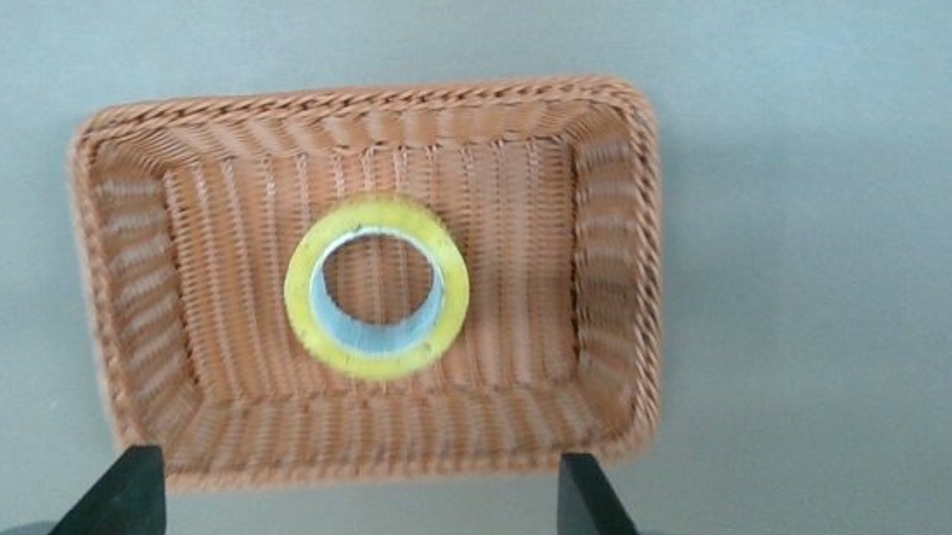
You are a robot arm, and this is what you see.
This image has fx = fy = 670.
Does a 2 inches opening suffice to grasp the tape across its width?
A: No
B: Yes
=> A
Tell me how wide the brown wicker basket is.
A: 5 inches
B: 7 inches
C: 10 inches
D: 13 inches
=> C
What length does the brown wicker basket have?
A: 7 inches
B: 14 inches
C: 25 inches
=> B
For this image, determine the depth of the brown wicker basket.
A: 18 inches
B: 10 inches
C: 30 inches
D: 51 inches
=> A
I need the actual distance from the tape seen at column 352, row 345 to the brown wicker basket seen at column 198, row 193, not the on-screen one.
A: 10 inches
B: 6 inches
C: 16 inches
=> B
